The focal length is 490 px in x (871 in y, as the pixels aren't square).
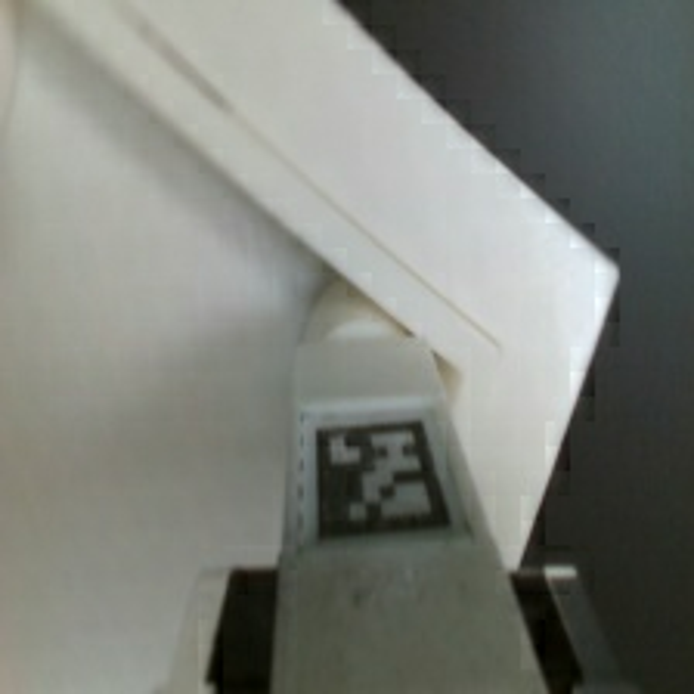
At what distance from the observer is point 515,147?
0.14 metres

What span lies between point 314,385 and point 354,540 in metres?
0.03

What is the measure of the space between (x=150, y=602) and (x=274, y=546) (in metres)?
0.04

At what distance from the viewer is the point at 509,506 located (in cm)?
12.1

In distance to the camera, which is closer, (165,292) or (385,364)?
(385,364)

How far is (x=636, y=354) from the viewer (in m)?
0.15

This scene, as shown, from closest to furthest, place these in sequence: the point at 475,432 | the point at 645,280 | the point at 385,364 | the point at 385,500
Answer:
1. the point at 385,500
2. the point at 385,364
3. the point at 475,432
4. the point at 645,280

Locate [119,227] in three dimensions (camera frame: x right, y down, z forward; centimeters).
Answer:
(-6.3, -1.7, 13.2)

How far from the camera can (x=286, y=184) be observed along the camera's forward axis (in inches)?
4.19

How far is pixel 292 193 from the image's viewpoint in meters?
0.11

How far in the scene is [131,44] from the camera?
0.10 meters

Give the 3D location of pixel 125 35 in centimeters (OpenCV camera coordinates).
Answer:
(-4.6, -3.5, 10.0)

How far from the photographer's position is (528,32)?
13.0cm

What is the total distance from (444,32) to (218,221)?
6.7 centimetres

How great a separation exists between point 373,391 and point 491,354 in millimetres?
39

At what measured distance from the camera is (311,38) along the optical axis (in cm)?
10.1

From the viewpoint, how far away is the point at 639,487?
15.4cm

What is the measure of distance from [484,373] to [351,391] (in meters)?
0.04

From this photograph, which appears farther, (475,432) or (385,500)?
(475,432)

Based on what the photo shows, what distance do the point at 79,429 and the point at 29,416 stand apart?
14 mm

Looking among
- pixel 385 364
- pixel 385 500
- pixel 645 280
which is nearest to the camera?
pixel 385 500

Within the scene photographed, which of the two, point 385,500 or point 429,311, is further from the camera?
point 429,311

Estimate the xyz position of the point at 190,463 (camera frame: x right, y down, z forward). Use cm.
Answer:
(-4.8, 2.0, 14.5)
